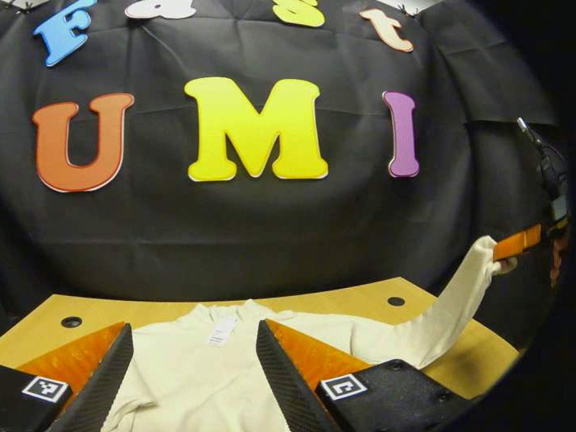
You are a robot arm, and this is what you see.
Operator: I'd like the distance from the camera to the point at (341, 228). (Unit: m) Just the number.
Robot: 0.692
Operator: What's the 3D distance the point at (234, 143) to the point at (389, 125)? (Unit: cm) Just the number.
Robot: 46.2
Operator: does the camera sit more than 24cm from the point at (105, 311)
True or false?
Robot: true
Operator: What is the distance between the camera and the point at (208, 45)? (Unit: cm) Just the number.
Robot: 52.5
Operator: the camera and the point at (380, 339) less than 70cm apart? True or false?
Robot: true
